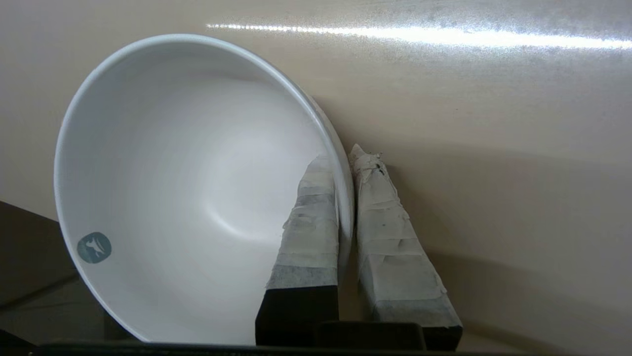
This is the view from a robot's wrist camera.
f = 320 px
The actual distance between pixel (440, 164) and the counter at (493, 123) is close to 3.2cm.
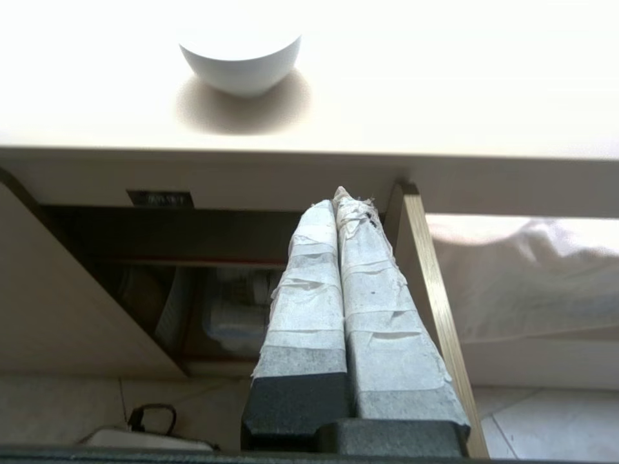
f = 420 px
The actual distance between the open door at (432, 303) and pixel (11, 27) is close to 49.0cm.
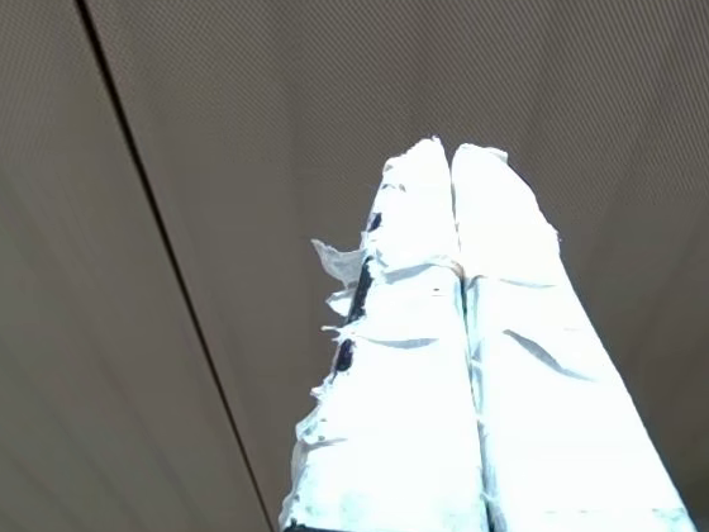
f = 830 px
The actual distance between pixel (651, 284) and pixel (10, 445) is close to 39.1cm.
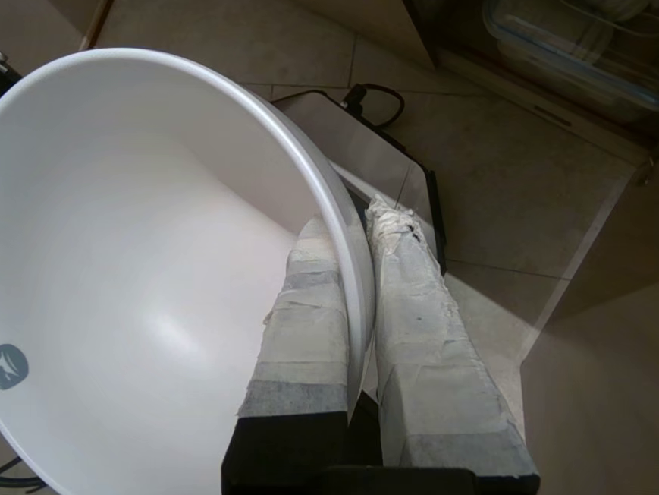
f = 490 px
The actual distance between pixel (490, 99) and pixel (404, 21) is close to 30.4cm.
